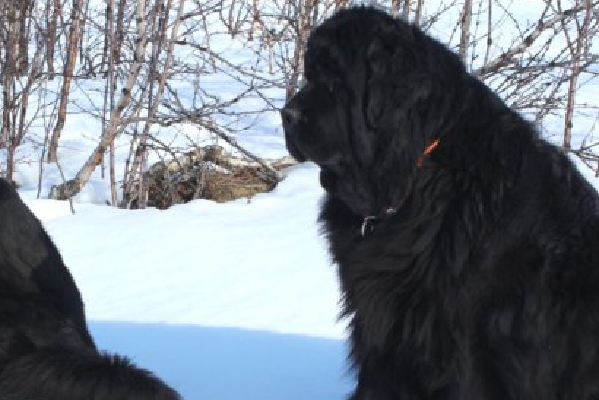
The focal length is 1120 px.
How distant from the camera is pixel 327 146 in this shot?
11.6 ft

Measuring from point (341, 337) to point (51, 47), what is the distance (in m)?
4.33

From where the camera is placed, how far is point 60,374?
160 inches

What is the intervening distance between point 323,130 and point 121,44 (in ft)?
18.8

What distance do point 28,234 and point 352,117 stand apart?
1.52 meters

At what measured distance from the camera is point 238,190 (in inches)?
361

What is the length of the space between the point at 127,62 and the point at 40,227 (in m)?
4.63

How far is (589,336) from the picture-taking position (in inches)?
141

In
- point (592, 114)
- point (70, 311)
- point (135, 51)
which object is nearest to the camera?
point (70, 311)

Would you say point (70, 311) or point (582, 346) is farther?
point (70, 311)

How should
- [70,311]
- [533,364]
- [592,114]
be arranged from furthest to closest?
[592,114] → [70,311] → [533,364]

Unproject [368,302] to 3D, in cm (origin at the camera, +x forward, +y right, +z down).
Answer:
(362, 22, 33)

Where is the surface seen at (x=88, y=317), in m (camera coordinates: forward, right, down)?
(5.72, -1.09, 0.61)

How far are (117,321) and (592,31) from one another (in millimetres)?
5266

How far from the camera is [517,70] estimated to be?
9273 mm

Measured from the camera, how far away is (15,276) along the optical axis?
4226 millimetres

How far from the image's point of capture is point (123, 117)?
860 cm

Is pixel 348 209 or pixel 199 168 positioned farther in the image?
pixel 199 168

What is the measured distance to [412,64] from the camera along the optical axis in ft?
11.5

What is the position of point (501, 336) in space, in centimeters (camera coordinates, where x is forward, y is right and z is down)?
(349, 62, 42)

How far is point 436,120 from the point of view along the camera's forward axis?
3.59 m

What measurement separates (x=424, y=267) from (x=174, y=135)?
662 centimetres
